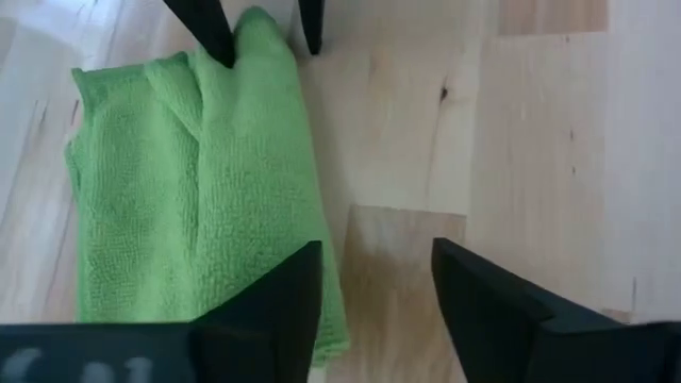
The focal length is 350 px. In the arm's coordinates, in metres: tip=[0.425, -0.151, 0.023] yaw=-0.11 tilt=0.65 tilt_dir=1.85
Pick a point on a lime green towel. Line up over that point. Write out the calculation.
Lime green towel: at (189, 159)
Spot straight below the gripper: (390, 260)
Gap right in the image ≈ -0.087 m
Gap up in the image ≈ 0.046 m
Image right, in the arm's axes = (cos(yaw), sin(yaw)) = (cos(-0.11), sin(-0.11)) = (0.994, -0.110)
Image up, in the arm's axes = (-sin(yaw), cos(yaw)) = (0.110, 0.994)
Move = gap right × image right + gap up × image up = -0.087 × (0.994, -0.110) + 0.046 × (0.110, 0.994) = (-0.081, 0.055) m
Goal = tip + move = (0.425, -0.151) + (-0.081, 0.055) = (0.344, -0.096) m
Distance to move = √((-0.081)² + 0.055²) = 0.098 m
Lined up to begin with (within 0.02 m)? 0.098 ≥ 0.02, so no
